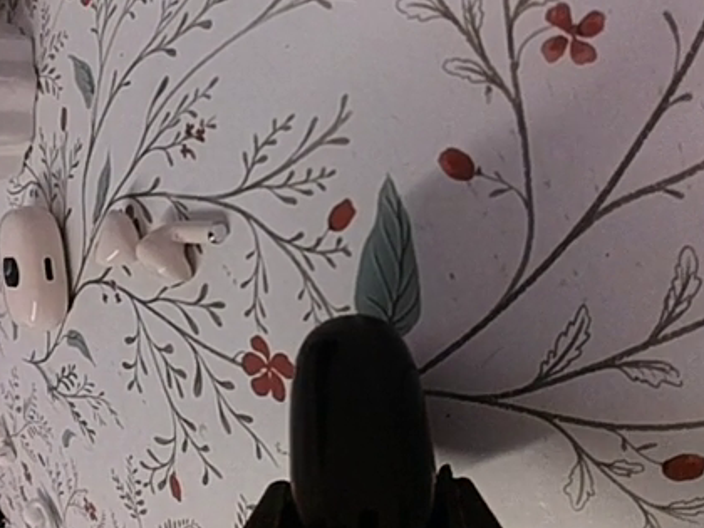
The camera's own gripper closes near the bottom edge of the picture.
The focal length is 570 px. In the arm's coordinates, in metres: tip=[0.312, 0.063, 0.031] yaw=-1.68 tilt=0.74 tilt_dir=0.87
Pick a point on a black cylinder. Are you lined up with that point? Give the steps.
Black cylinder: at (362, 458)
Where the gripper would land if it went straight down: (370, 503)
Offset right in the image ~ 0.005 m
Offset up in the image ~ 0.015 m
Image right, in the arm's axes = (cos(yaw), sin(yaw)) = (cos(-1.68), sin(-1.68)) = (-0.109, -0.994)
Image up, in the arm's axes = (-sin(yaw), cos(yaw)) = (0.994, -0.109)
Move = offset right * image right + offset up * image up = 0.005 * (-0.109, -0.994) + 0.015 * (0.994, -0.109) = (0.014, -0.007) m
Goal = tip + move = (0.312, 0.063) + (0.014, -0.007) = (0.326, 0.056) m
Length of the move = sqrt(0.014**2 + (-0.007)**2) = 0.016 m
Lined up (within 0.02 m)? 0.016 < 0.02, so yes
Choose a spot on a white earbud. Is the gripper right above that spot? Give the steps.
White earbud: at (116, 243)
Where the gripper would land if it went straight down: (370, 503)
Offset right in the image ~ -0.109 m
Offset up in the image ~ 0.040 m
Image right, in the arm's axes = (cos(yaw), sin(yaw)) = (cos(-1.68), sin(-1.68)) = (-0.109, -0.994)
Image up, in the arm's axes = (-sin(yaw), cos(yaw)) = (0.994, -0.109)
Move = offset right * image right + offset up * image up = -0.109 * (-0.109, -0.994) + 0.040 * (0.994, -0.109) = (0.052, 0.104) m
Goal = tip + move = (0.312, 0.063) + (0.052, 0.104) = (0.364, 0.167) m
Length of the move = sqrt(0.052**2 + 0.104**2) = 0.116 m
Lined up (within 0.02 m)? 0.116 >= 0.02, so no
